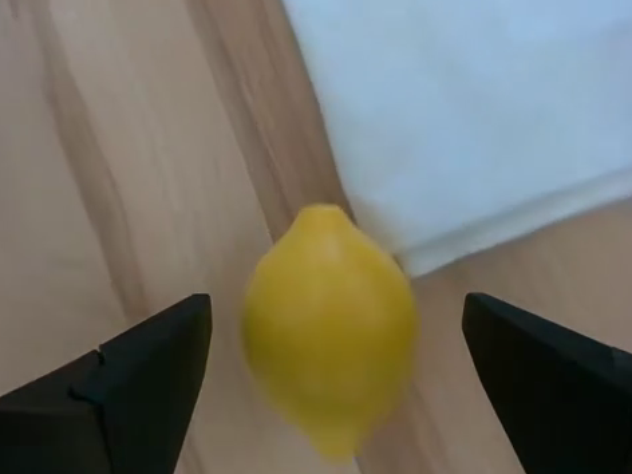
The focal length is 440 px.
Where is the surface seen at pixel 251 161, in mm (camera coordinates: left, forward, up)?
(20, 129, 23)

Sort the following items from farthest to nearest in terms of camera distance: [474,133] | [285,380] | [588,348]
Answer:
1. [474,133]
2. [285,380]
3. [588,348]

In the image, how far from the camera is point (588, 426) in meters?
0.069

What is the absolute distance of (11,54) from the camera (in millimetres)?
120

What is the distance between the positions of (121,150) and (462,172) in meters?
0.100

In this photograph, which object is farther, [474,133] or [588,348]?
[474,133]

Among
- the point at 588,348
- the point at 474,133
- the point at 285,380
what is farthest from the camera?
the point at 474,133

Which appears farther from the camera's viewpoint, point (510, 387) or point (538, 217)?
point (538, 217)

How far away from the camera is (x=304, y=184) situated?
0.431ft

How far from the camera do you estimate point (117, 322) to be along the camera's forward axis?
121 mm

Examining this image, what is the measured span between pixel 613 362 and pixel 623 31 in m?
0.118

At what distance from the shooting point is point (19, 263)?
118 mm

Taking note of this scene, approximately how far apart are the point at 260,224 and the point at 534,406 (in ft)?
0.270

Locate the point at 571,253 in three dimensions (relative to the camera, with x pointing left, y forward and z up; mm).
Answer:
(-84, 144, -6)

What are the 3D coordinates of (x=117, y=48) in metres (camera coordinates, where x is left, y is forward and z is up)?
(0.059, 0.125, 0.055)

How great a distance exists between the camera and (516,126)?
131 millimetres

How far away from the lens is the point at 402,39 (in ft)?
0.414

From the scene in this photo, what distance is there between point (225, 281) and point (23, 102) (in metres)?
0.077

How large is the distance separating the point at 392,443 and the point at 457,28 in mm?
125

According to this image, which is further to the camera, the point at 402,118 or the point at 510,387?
the point at 402,118

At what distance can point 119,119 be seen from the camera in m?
0.124

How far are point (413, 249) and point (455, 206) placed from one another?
0.71 inches

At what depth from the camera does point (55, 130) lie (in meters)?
0.121
